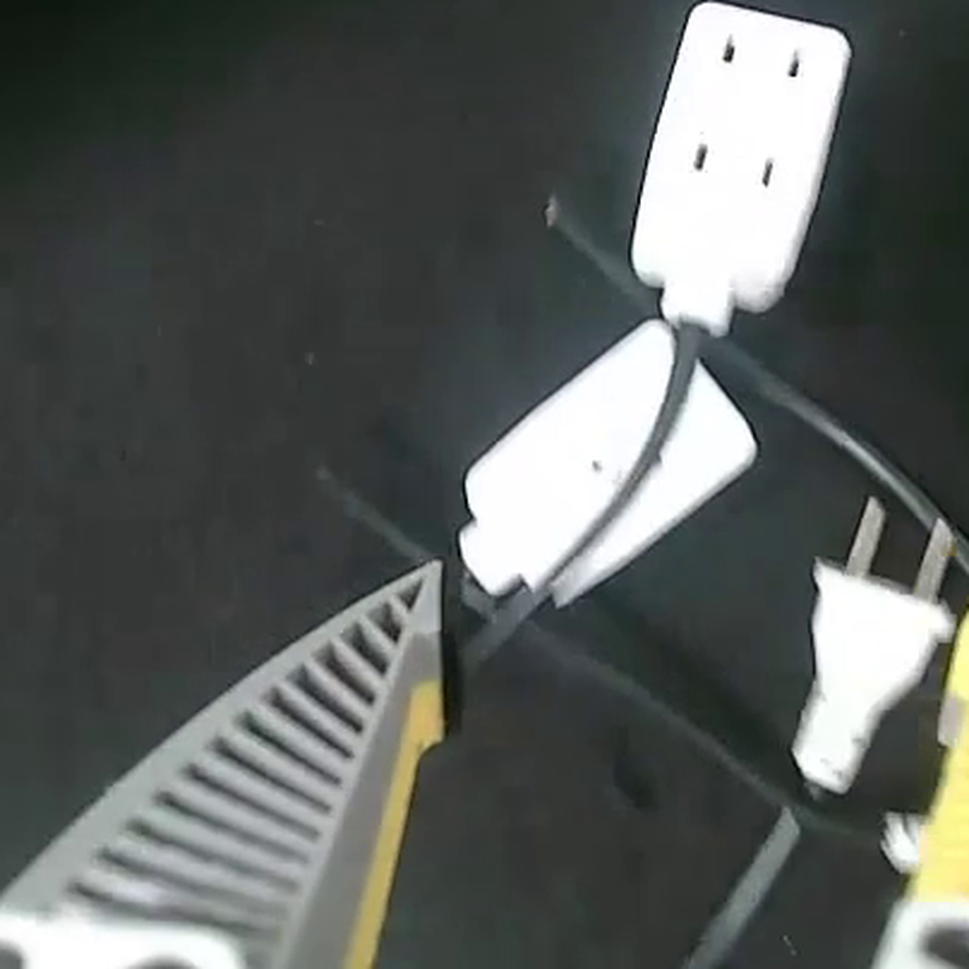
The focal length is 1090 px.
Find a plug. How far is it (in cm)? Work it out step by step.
Pixel: (879, 632)
Opposite edges: (813, 641), (930, 654)
Span in pixels = √((930 - 813)² + (654 - 641)²) = 118 px
Actual span ≈ 2.1 cm
Distance from the camera = focal length · actual span / span in pixels = 1090 · 2.1 / 118 = 19.4 cm
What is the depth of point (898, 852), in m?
0.208
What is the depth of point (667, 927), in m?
0.215
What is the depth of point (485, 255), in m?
0.218
